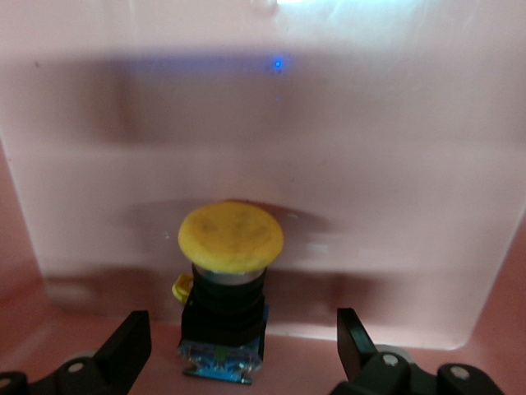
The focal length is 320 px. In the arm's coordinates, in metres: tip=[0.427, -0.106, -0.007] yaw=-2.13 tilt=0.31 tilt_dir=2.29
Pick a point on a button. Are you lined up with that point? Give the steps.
Button: at (239, 346)
Where the gripper would land: (244, 314)
Gap right in the picture: about 0.003 m
Gap up in the picture: about 0.010 m (measured in the arm's xy plane; from this camera angle, the point appears below the landing spot)
Picture right, in the arm's axes = (cos(yaw), sin(yaw)) = (cos(-2.13), sin(-2.13)) = (-0.531, -0.848)
Picture up, in the arm's axes = (-sin(yaw), cos(yaw)) = (0.848, -0.531)
Move = gap right * picture right + gap up * picture up = 0.003 * (-0.531, -0.848) + 0.010 * (0.848, -0.531) = (0.007, -0.008) m
Target = tip + move = (0.427, -0.106) + (0.007, -0.008) = (0.434, -0.114) m
Length of the move = sqrt(0.007^2 + (-0.008)^2) = 0.011 m
Lined up (within 0.02 m)? 0.011 < 0.02, so yes
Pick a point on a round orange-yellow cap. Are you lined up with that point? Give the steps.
Round orange-yellow cap: at (231, 237)
Where the gripper would land: (244, 314)
Gap right in the picture: about 0.001 m
Gap up in the picture: about 0.059 m
Picture right, in the arm's axes = (cos(yaw), sin(yaw)) = (cos(-2.13), sin(-2.13)) = (-0.531, -0.848)
Picture up, in the arm's axes = (-sin(yaw), cos(yaw)) = (0.848, -0.531)
Move = gap right * picture right + gap up * picture up = 0.001 * (-0.531, -0.848) + 0.059 * (0.848, -0.531) = (0.050, -0.032) m
Target = tip + move = (0.427, -0.106) + (0.050, -0.032) = (0.477, -0.138) m
Length of the move = sqrt(0.050^2 + (-0.032)^2) = 0.059 m
Lined up (within 0.02 m)? 0.059 >= 0.02, so no
